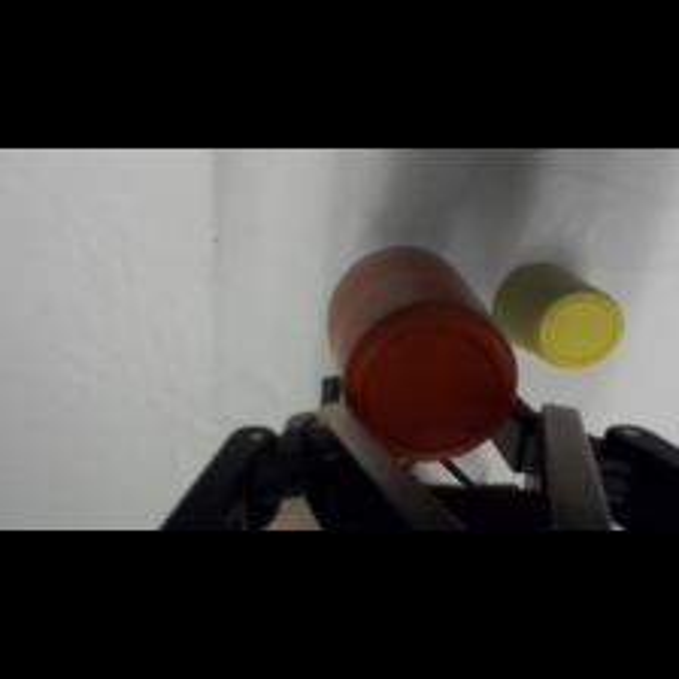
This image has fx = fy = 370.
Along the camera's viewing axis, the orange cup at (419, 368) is 120 mm out.
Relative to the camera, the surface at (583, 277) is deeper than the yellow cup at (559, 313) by 66 mm.
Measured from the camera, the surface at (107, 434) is 424 mm away.
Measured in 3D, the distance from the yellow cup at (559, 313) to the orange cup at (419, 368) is 184 mm.
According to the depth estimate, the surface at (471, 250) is 323 mm from the camera.
